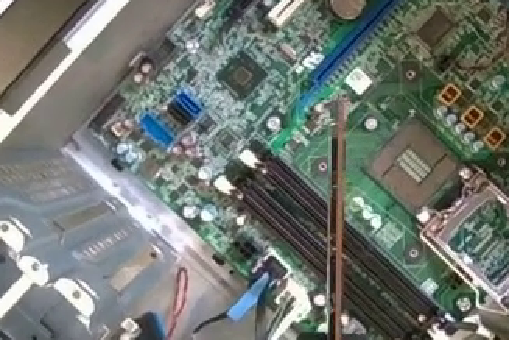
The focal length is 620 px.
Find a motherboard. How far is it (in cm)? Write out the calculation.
Location: (357, 0)
Endpoints: (239, 270), (498, 2)
Size in the image = √((498 - 239)² + (270 - 2)²) = 373 px
Physical size ≈ 22.1 cm
Depth = focal length × physical size / size in the image = 620 × 22.1 / 373 = 36.7 cm
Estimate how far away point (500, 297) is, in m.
0.347
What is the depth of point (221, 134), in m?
0.367
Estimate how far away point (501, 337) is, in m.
0.375
